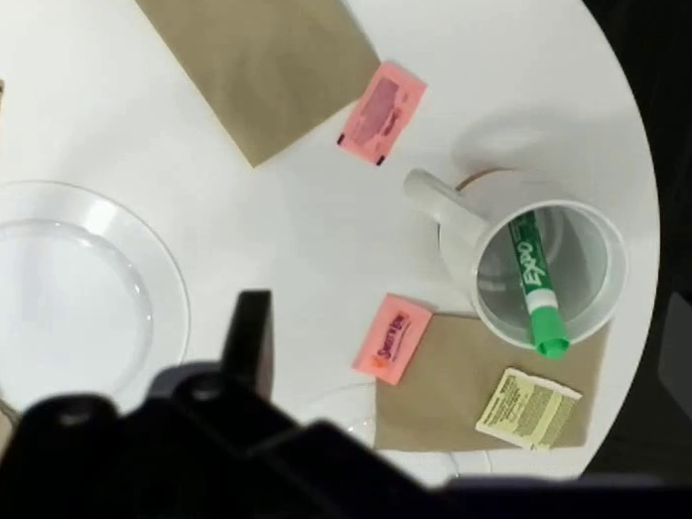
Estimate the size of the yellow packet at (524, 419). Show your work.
Physical size ≈ 5.7 cm
Edge pixels: (514, 446), (542, 378)
Size in the image = √((542 - 514)² + (446 - 378)²) = 74 px
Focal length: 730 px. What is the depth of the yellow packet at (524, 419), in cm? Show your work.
Distance from the camera = focal length × physical size / size in the image = 730 × 5.7 / 74 = 56.2 cm
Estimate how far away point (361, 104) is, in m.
0.472
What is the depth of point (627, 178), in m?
0.502
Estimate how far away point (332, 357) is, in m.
0.521
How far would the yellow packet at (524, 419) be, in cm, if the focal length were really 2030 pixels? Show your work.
Distance from the camera = focal length × physical size / size in the image = 2030 × 5.7 / 74 = 156.4 cm
